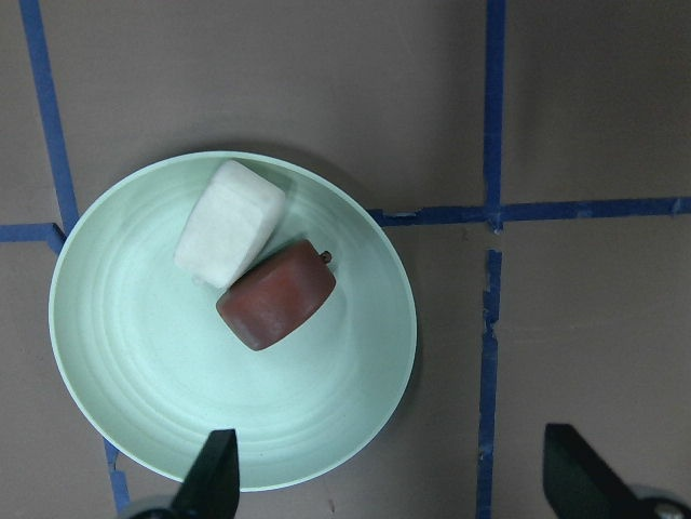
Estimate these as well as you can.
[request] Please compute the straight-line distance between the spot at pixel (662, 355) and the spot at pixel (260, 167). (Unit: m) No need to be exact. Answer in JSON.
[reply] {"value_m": 0.27}
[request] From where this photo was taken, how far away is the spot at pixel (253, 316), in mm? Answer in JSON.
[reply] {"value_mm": 251}
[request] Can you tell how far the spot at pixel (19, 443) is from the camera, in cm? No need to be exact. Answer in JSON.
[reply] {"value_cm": 32}
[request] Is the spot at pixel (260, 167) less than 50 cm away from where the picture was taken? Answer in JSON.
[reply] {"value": true}
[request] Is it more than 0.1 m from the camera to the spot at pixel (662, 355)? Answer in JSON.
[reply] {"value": true}
